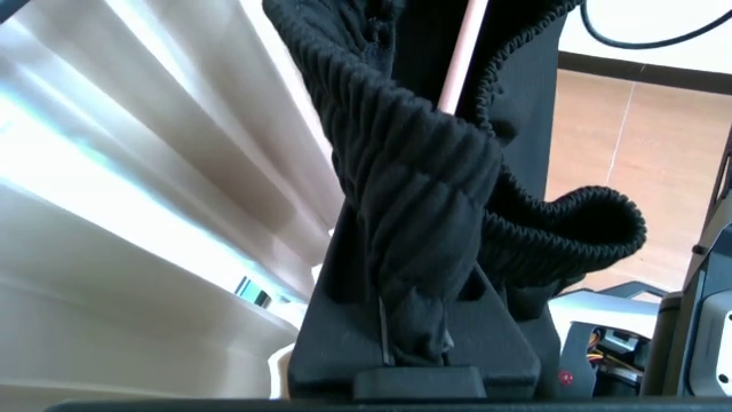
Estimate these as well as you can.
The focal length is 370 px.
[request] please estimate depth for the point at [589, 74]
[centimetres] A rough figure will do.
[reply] The depth is 154 centimetres.
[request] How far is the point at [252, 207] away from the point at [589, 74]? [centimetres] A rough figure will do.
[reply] 147 centimetres
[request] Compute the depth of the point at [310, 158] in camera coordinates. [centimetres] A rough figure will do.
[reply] Somewhere near 108 centimetres.
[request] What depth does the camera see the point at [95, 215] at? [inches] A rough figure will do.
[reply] Somewhere near 26 inches.
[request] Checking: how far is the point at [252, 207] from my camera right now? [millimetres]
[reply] The point at [252, 207] sits about 992 millimetres away.
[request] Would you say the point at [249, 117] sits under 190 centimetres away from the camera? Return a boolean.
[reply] true
